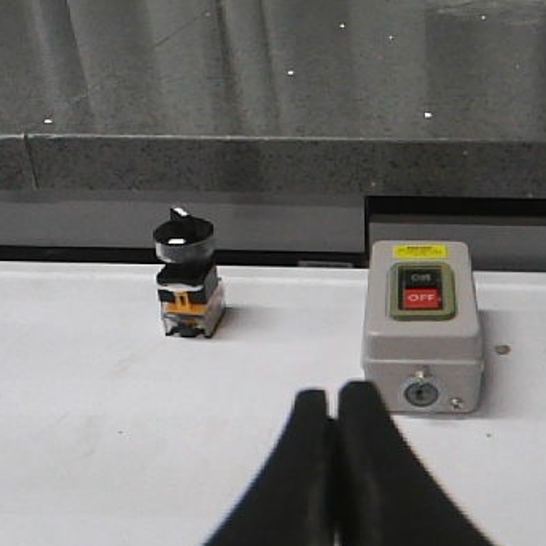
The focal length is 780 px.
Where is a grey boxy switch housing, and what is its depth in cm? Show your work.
Location: (421, 330)
Edge pixels: (365, 327), (479, 327)
Span in the image = 479 - 365 = 114 px
Physical span ≈ 5.5 cm
Distance = focal length × physical span / span in the image = 780 × 5.5 / 114 = 37.6 cm
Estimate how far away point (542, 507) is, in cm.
33.9
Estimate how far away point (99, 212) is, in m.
0.544
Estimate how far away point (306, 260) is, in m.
0.548
